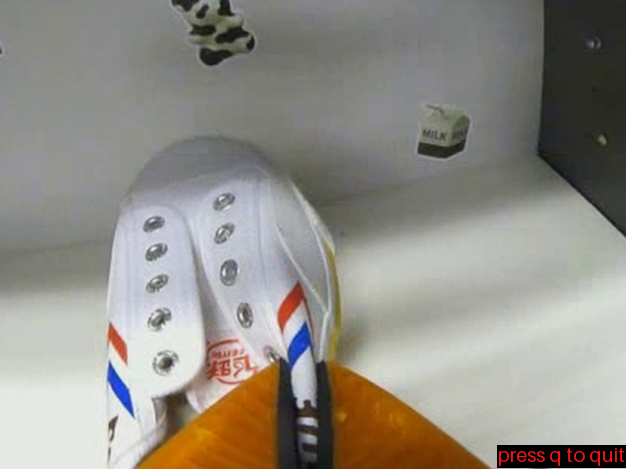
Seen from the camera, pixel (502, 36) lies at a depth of 268 millimetres.
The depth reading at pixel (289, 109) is 281 millimetres.
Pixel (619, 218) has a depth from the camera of 251 millimetres.
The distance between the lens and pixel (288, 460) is 100 millimetres.
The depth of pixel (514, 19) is 261 millimetres.
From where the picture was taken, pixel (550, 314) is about 209 millimetres away.
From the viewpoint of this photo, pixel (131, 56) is 247 millimetres away.
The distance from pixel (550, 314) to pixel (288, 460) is 156 millimetres.
